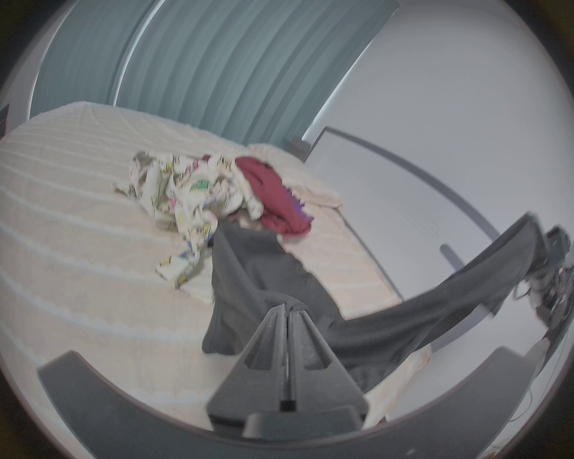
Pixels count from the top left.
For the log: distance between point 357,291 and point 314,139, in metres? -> 1.313 m
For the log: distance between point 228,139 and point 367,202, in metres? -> 1.290 m
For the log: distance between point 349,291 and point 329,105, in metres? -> 1.566 m
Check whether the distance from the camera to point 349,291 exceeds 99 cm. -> no
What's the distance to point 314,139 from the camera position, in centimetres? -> 127.4 cm
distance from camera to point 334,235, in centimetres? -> 66.6 cm
